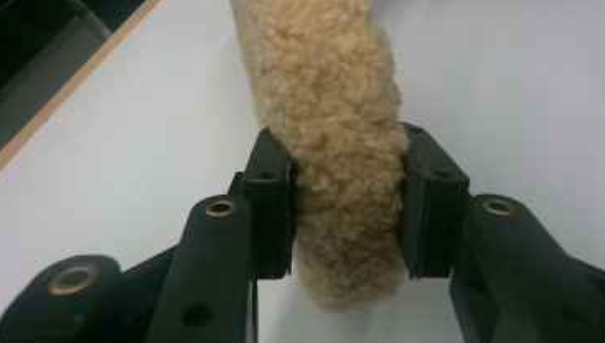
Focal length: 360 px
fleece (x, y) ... <332, 127>
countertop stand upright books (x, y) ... not in this picture
